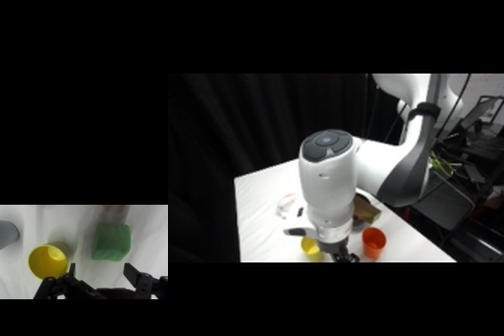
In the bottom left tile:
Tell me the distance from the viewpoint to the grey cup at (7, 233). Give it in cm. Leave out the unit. 20.1
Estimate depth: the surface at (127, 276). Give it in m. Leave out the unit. 0.137
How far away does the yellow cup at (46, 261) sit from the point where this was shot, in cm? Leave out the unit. 23.5
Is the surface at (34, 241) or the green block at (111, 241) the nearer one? green block at (111, 241)
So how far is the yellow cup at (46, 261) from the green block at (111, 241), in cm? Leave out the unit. 16.7
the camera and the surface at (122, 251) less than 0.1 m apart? No
